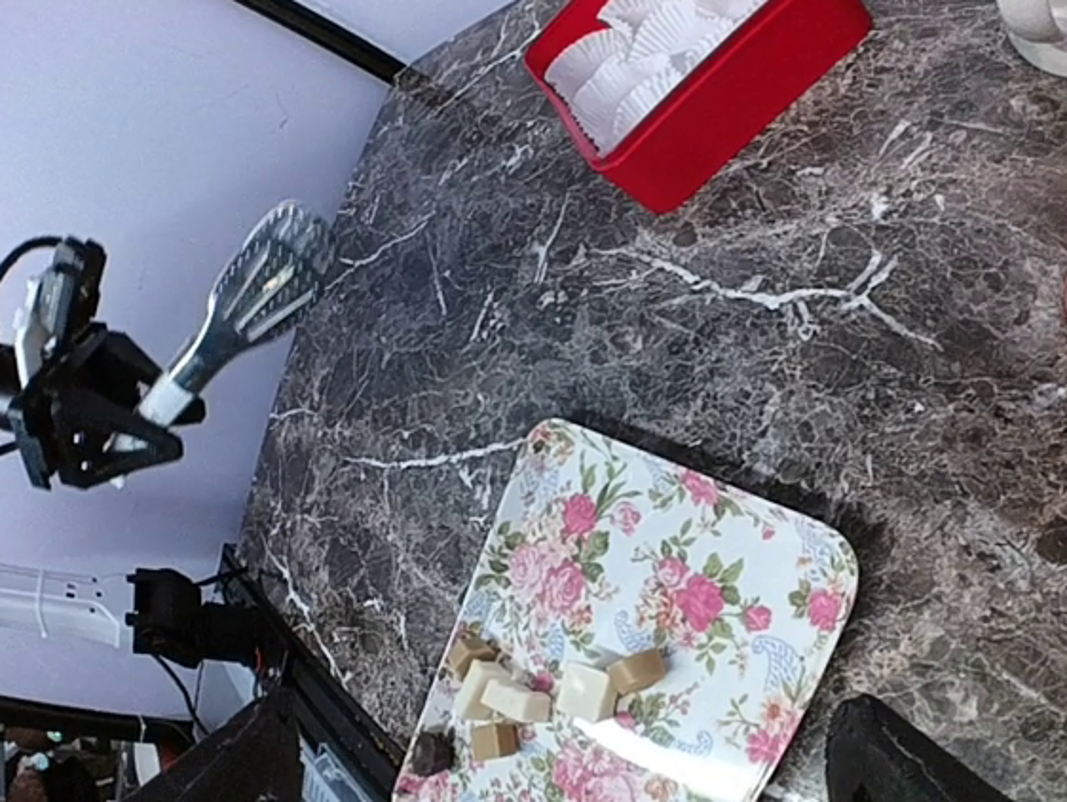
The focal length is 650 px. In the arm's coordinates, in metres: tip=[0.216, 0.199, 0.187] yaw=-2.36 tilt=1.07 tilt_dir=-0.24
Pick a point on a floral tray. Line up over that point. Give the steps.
Floral tray: pixel (619, 552)
Where the gripper would land: (888, 680)
Error right in the image ≈ -0.130 m
Error up in the image ≈ 0.072 m
Image right, in the arm's axes = (cos(yaw), sin(yaw)) = (cos(-2.36), sin(-2.36)) = (-0.710, -0.704)
Image up, in the arm's axes = (-sin(yaw), cos(yaw)) = (0.704, -0.710)
Move = error right × image right + error up × image up = -0.130 × (-0.710, -0.704) + 0.072 × (0.704, -0.710) = (0.143, 0.040) m
Goal = tip + move = (0.216, 0.199) + (0.143, 0.040) = (0.359, 0.239) m
Distance to move = √(0.143² + 0.040²) = 0.148 m
Lined up before moving (within 0.02 m)? 0.148 ≥ 0.02, so no
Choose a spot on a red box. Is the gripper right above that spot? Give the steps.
Red box: pixel (817, 19)
Where the gripper would land: (888, 680)
Error right in the image ≈ 0.047 m, ignoring height (the point only appears left of the landing spot because of the viewpoint)
Error up in the image ≈ 0.307 m
Image right, in the arm's axes = (cos(yaw), sin(yaw)) = (cos(-2.36), sin(-2.36)) = (-0.710, -0.704)
Image up, in the arm's axes = (-sin(yaw), cos(yaw)) = (0.704, -0.710)
Move = error right × image right + error up × image up = 0.047 × (-0.710, -0.704) + 0.307 × (0.704, -0.710) = (0.183, -0.251) m
Goal = tip + move = (0.216, 0.199) + (0.183, -0.251) = (0.399, -0.052) m
Distance to move = √(0.183² + (-0.251)²) = 0.311 m
Lined up (within 0.02 m)? 0.311 ≥ 0.02, so no
